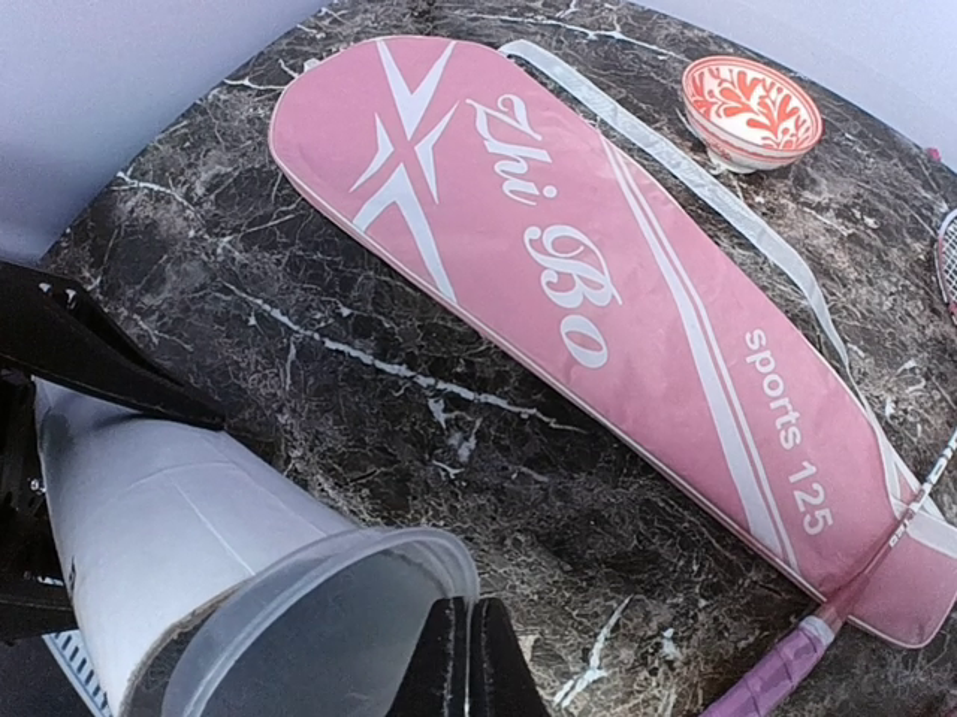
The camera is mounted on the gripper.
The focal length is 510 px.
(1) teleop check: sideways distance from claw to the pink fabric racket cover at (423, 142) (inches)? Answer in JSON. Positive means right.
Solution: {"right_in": -1.4}
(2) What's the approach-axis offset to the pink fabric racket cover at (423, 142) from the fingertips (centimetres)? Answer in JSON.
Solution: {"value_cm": 36.4}
